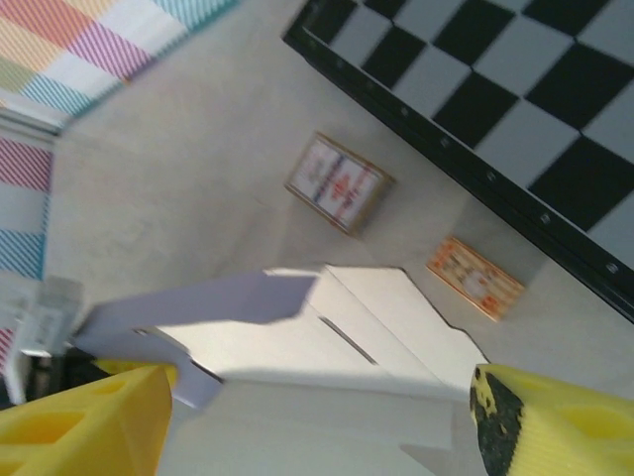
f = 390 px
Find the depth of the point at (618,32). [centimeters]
I'd say 20.9 centimeters.
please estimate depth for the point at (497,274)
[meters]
Around 0.250 meters.
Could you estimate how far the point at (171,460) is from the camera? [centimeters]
Close to 42.1 centimeters.
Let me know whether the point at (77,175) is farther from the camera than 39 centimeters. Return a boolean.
True
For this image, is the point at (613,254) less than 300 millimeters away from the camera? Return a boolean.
True
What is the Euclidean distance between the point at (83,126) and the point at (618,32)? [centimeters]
Best guess: 74.0 centimeters.
